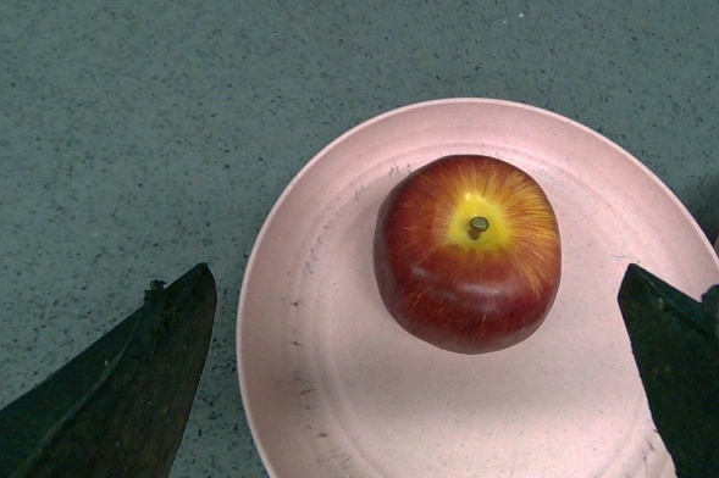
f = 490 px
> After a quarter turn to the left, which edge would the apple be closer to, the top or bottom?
Top
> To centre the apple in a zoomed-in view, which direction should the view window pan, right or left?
Right
